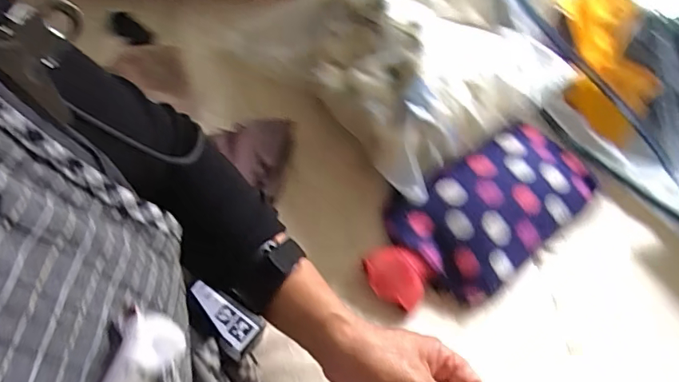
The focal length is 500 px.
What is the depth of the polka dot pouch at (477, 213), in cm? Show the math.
Endpoints: (433, 286), (571, 152)
True size: about 23.6 cm
Size in pixels = sqrt((571 - 433)^2 + (286 - 152)^2) = 192 px
Distance from the camera = focal length * true size / size in pixels = 500 * 23.6 / 192 = 61.5 cm
